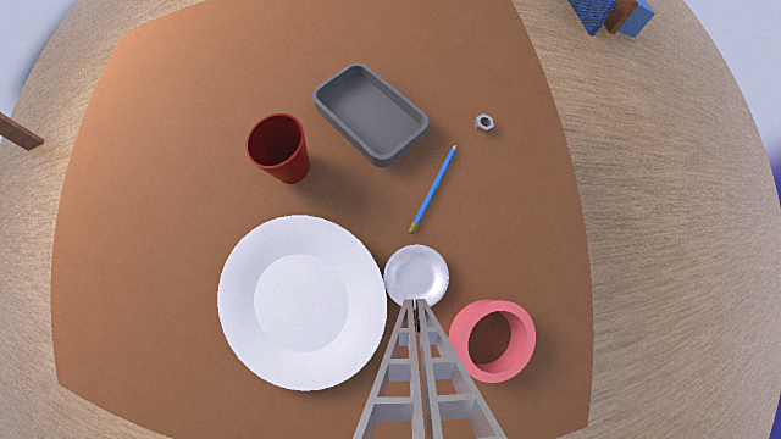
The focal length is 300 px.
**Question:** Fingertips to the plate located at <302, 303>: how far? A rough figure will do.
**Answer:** It's 25 cm.

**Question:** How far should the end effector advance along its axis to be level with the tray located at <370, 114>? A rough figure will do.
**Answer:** Approx. 33 cm.

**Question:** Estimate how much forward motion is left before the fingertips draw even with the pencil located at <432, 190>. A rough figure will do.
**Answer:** I'd say 26 cm.

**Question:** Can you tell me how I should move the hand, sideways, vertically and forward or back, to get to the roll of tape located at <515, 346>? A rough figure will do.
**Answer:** 15 cm to the right, 19 cm down and 13 cm forward, gripper frame.

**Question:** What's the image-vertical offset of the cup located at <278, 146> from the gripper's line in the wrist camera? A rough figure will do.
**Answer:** Approximately 3 cm up.

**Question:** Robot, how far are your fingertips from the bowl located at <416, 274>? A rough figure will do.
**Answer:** The fingertips are 23 cm from the bowl located at <416, 274>.

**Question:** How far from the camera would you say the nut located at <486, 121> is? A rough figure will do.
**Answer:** Estimated at 42 cm.

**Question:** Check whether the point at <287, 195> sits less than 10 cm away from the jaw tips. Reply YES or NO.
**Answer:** NO

